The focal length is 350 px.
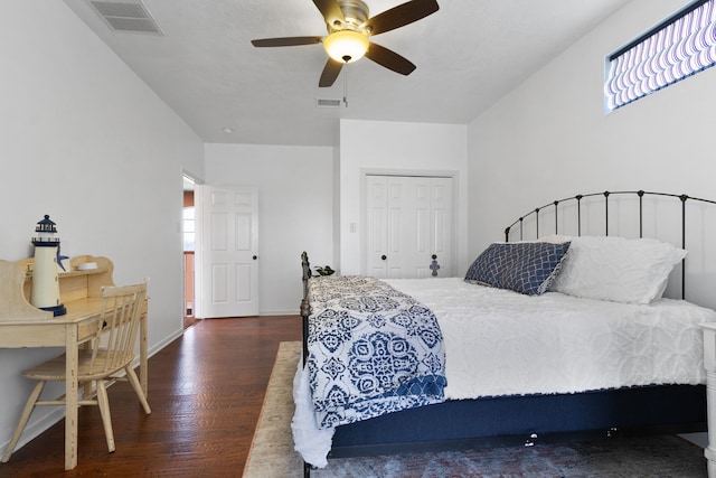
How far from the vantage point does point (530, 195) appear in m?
3.37

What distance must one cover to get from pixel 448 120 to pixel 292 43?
274 centimetres

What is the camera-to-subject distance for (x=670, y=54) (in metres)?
2.12

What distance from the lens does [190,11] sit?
236cm

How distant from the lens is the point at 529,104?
3381 millimetres

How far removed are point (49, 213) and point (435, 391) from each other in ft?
8.28

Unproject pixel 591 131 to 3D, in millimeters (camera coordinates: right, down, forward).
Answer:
(1767, -814, 2672)

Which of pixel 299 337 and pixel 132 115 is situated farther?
pixel 299 337

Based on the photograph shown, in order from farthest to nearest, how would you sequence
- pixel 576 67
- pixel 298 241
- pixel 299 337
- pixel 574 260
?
pixel 298 241 > pixel 299 337 > pixel 576 67 > pixel 574 260

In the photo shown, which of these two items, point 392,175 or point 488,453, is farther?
point 392,175

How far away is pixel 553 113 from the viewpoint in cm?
307

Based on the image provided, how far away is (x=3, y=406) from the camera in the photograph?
1892 mm

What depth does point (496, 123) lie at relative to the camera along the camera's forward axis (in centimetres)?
397

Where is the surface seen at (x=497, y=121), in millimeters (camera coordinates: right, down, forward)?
(1559, -1315, 3947)

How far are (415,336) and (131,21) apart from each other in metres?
2.81

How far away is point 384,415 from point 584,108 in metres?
2.70

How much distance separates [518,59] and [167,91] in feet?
11.1

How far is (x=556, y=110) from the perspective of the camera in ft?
9.93

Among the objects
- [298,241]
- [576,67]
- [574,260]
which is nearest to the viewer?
[574,260]

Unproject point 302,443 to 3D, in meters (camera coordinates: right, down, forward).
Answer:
(-0.22, 0.83, 1.43)

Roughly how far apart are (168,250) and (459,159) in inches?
148

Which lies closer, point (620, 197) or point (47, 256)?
point (47, 256)

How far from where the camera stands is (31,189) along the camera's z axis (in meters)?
2.08
